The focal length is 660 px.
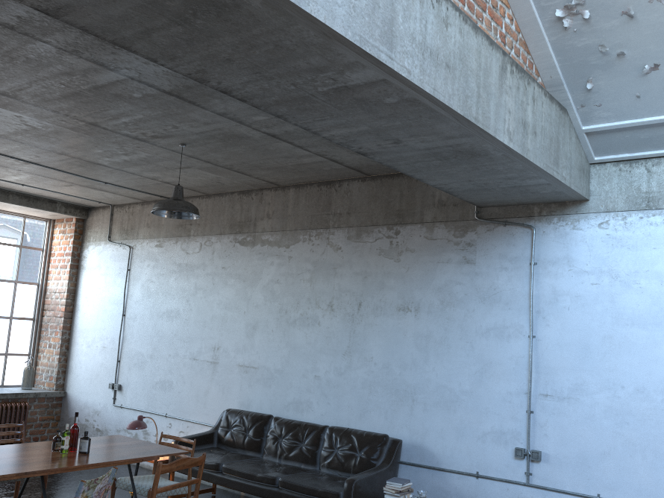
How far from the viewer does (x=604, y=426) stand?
5807 millimetres

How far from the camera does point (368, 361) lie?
24.2 ft

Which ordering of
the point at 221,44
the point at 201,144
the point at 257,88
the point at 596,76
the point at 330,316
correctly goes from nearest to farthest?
the point at 221,44 → the point at 257,88 → the point at 596,76 → the point at 201,144 → the point at 330,316

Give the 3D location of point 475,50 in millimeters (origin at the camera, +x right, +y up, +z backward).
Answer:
(930, 1288, -4269)

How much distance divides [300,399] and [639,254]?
161 inches

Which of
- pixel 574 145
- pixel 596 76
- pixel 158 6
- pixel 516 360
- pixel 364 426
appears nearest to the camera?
pixel 158 6

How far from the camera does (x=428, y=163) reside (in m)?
5.25

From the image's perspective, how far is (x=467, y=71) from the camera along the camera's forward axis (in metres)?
4.16

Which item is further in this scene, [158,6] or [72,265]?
[72,265]

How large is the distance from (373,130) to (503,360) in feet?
10.0

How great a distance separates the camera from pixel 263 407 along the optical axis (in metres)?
8.22

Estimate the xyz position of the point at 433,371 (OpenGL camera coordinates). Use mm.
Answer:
(1056, -1272, -6878)

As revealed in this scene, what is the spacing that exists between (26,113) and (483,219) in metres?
4.55

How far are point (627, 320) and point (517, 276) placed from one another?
1089 mm

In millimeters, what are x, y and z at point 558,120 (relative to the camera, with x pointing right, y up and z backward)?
(1894, 1077, -5524)

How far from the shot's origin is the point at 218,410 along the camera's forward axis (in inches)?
342

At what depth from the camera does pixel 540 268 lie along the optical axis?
6.35 metres

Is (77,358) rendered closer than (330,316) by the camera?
No

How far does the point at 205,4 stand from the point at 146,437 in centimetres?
787

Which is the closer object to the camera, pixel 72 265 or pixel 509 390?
pixel 509 390

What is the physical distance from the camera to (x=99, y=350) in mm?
10448

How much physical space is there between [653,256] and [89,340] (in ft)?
27.6

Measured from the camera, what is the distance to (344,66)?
3.47 metres
